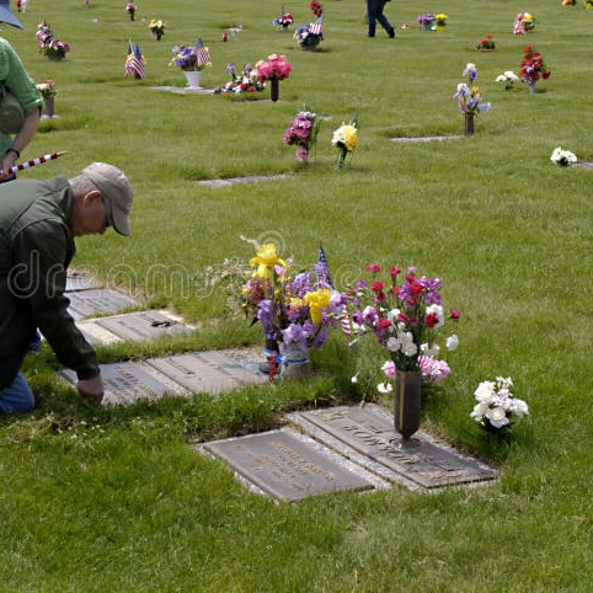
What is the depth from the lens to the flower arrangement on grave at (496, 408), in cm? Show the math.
Opposite edges: (470, 413), (529, 413)
True size across the view ≈ 26.4 cm
Size in pixels = 529 - 470 = 59 px
Focal length ≈ 1110 px
Depth = focal length * true size / size in pixels = 1110 * 26.4 / 59 = 496.7 cm
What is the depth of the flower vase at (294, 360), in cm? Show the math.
Opposite edges: (295, 343), (295, 377)
True size across the view ≈ 17.8 cm
Size in pixels = 377 - 343 = 34 px
Depth = focal length * true size / size in pixels = 1110 * 17.8 / 34 = 581.1 cm
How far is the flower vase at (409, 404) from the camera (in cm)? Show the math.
Opposite edges: (408, 370), (407, 440)
True size across the view ≈ 31.5 cm
Size in pixels = sqrt((408 - 407)^2 + (440 - 370)^2) = 70 px
Depth = focal length * true size / size in pixels = 1110 * 31.5 / 70 = 499.5 cm
